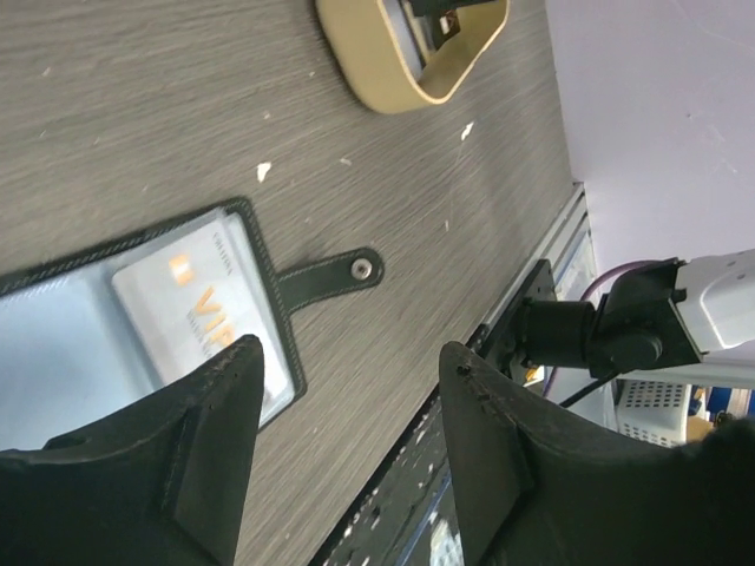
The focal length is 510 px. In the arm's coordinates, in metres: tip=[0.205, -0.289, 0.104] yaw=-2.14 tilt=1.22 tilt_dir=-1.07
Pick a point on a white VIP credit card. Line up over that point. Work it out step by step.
White VIP credit card: pixel (185, 294)
Where the gripper would land: (185, 344)
Offset right in the image ≈ -0.001 m
Offset up in the image ≈ 0.020 m
Image right, in the arm's axes = (cos(yaw), sin(yaw)) = (cos(-2.14), sin(-2.14)) = (-0.539, -0.842)
Image up, in the arm's axes = (-sin(yaw), cos(yaw)) = (0.842, -0.539)
Move = offset right × image right + offset up × image up = -0.001 × (-0.539, -0.842) + 0.020 × (0.842, -0.539) = (0.017, -0.010) m
New position = tip + move = (0.205, -0.289) + (0.017, -0.010) = (0.222, -0.299) m
Distance to move = √(0.017² + (-0.010)²) = 0.01972 m
Lined up before the move (within 0.02 m)? 0.01972 < 0.02, so yes
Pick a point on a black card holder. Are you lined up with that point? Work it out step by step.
Black card holder: pixel (345, 274)
Where the gripper would land: (185, 344)
Offset right in the image ≈ 0.084 m
Offset up in the image ≈ 0.034 m
Image right, in the arm's axes = (cos(yaw), sin(yaw)) = (cos(-2.14), sin(-2.14)) = (-0.539, -0.842)
Image up, in the arm's axes = (-sin(yaw), cos(yaw)) = (0.842, -0.539)
Move = offset right × image right + offset up × image up = 0.084 × (-0.539, -0.842) + 0.034 × (0.842, -0.539) = (-0.017, -0.089) m
New position = tip + move = (0.205, -0.289) + (-0.017, -0.089) = (0.188, -0.378) m
Distance to move = √((-0.017)² + (-0.089)²) = 0.091 m
Lined up (within 0.02 m)? 0.091 ≥ 0.02, so no
